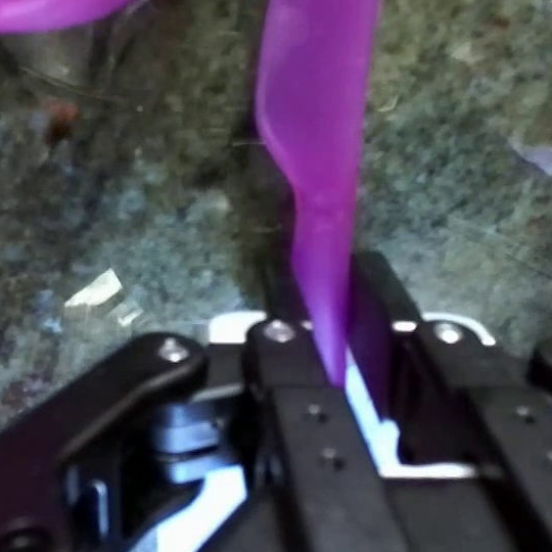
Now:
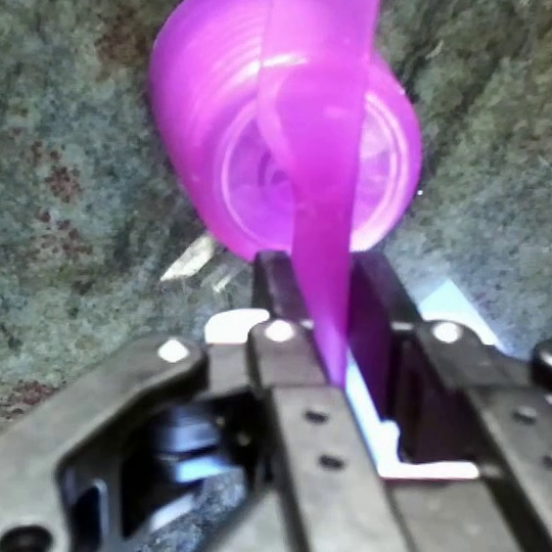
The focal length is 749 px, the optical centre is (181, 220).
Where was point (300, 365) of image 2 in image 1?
moved
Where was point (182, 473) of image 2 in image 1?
moved
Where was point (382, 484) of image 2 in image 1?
on the gripper
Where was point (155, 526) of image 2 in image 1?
moved
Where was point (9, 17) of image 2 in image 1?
out of view
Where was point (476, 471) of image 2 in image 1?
on the gripper
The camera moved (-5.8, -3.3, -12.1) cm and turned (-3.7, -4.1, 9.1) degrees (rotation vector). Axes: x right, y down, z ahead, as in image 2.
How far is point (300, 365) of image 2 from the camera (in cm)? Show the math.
Match in image 1: it moved, so can't triangulate
Estimated depth ≈ 11.8 cm
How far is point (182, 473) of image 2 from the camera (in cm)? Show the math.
Match in image 1: it moved, so can't triangulate
Estimated depth ≈ 12.2 cm
